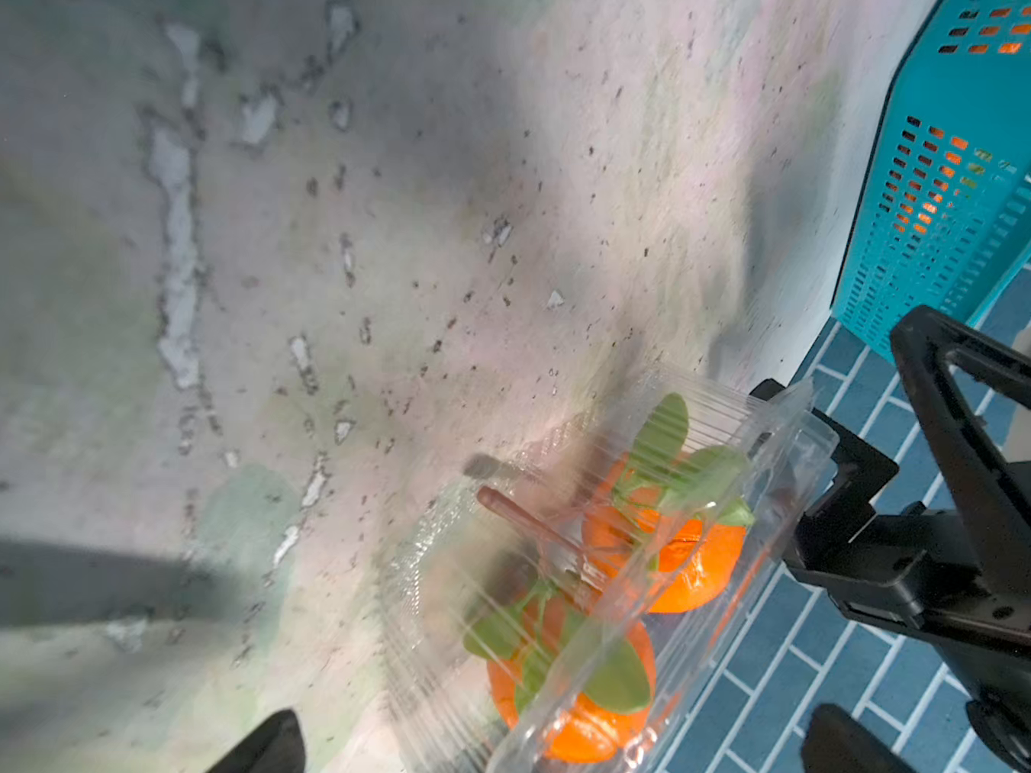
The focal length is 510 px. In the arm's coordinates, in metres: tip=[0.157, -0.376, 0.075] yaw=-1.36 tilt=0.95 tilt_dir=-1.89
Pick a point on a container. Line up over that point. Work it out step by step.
Container: at (440, 568)
Spot straight below the gripper: (361, 520)
Offset right in the image ≈ 0.010 m
Offset up in the image ≈ -0.029 m
Image right, in the arm's axes = (cos(yaw), sin(yaw)) = (cos(-1.36), sin(-1.36)) = (0.209, -0.978)
Image up, in the arm's axes = (-sin(yaw), cos(yaw)) = (0.978, 0.209)
Move = offset right * image right + offset up * image up = 0.010 * (0.209, -0.978) + (-0.029) * (0.978, 0.209) = (-0.026, -0.016) m
Target = tip + move = (0.157, -0.376) + (-0.026, -0.016) = (0.131, -0.392) m
Distance to move = sqrt((-0.026)^2 + (-0.016)^2) = 0.031 m
Lined up before the move (within 0.02 m)? 0.031 >= 0.02, so no
